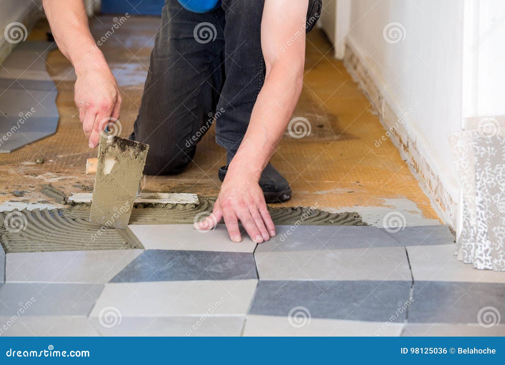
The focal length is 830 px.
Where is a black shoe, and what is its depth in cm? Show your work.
Pixel: (269, 184)
Endpoints: (221, 167), (292, 193)
Apparent size = √((292 - 221)² + (193 - 167)²) = 76 px
Actual size ≈ 13.8 cm
Distance = focal length · actual size / apparent size = 830 · 13.8 / 76 = 150.7 cm
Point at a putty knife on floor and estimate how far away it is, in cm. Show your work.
Pixel: (117, 179)
Endpoints: (108, 226), (124, 138)
Apparent size = √((124 - 108)² + (226 - 138)²) = 89 px
Actual size ≈ 14.3 cm
Distance = focal length · actual size / apparent size = 830 · 14.3 / 89 = 133.4 cm
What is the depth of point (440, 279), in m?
1.206
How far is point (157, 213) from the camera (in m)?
1.421
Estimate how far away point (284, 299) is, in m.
1.156
